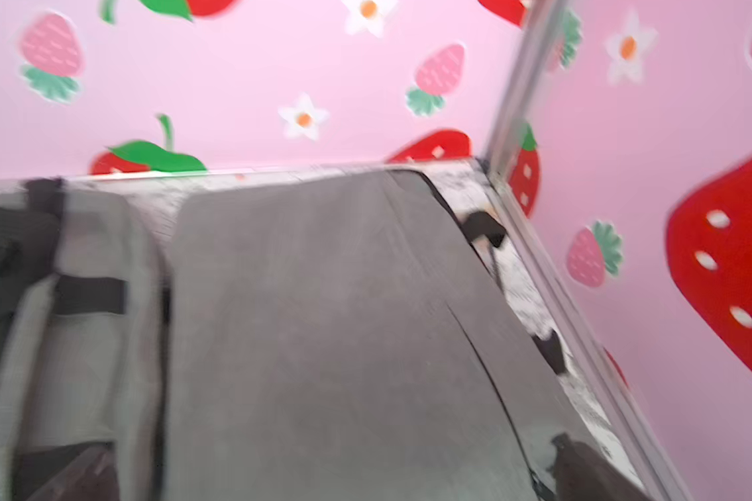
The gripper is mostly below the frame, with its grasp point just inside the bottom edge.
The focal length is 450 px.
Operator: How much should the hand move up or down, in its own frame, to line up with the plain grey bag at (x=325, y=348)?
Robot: down 5.8 in
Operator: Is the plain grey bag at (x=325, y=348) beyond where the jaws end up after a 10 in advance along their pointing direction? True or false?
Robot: false
